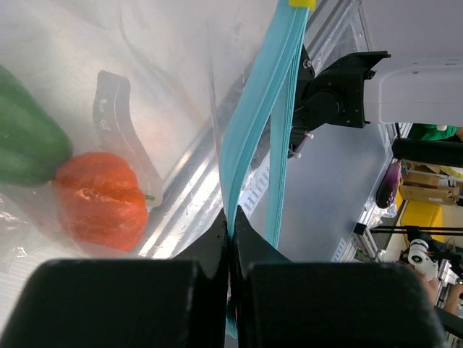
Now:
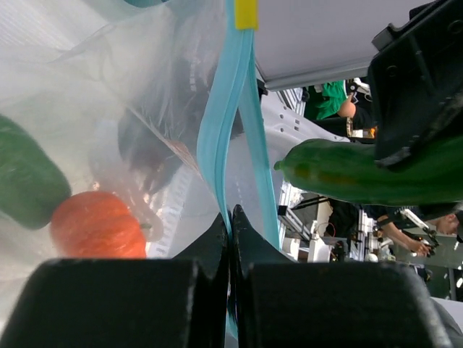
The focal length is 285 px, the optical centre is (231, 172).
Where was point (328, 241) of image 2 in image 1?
hidden
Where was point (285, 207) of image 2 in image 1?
[364, 226]
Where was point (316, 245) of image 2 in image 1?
hidden
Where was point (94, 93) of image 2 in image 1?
[209, 61]
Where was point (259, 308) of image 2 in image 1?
on the gripper
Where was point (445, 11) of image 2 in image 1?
moved
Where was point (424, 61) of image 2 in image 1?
moved
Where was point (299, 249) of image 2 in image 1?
hidden
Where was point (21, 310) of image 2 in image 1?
on the gripper
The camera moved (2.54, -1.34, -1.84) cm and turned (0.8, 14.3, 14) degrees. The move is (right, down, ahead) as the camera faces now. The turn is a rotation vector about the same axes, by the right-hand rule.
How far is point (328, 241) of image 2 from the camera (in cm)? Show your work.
Match in image 1: hidden, so can't triangulate
Depth ≈ 103.4 cm
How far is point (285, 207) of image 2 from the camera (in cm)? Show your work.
Match in image 1: (364, 226)
Lens distortion: small
Without the rotation = (364, 226) rotated by (-0.8, -14.3, -14) degrees = (294, 203)
Disparity in x = 294 - 285 = 9 px, too small to triangulate
Depth ≈ 78.3 cm
